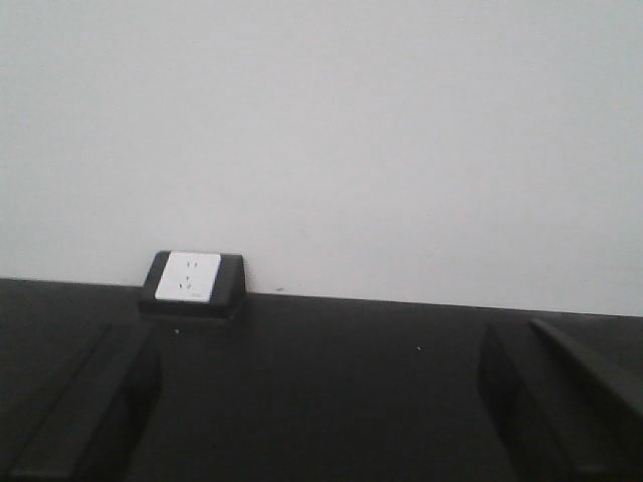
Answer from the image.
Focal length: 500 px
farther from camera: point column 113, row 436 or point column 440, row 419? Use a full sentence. When point column 113, row 436 and point column 440, row 419 are compared by camera distance, the farther is point column 440, row 419.
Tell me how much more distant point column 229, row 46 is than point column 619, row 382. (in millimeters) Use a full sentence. The difference in camera distance, point column 229, row 46 minus point column 619, row 382, is 620 mm.
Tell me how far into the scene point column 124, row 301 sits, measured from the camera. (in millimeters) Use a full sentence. From the look of it, point column 124, row 301 is 806 mm from the camera.
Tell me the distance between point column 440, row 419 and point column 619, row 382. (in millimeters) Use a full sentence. The segment joining point column 440, row 419 and point column 619, row 382 has a length of 497 mm.
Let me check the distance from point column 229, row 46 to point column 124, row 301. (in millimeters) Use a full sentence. From point column 229, row 46 to point column 124, row 301 it is 433 mm.
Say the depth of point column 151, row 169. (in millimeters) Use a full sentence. From the look of it, point column 151, row 169 is 781 mm from the camera.
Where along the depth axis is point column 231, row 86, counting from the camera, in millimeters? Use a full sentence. The camera sees point column 231, row 86 at a depth of 720 mm.
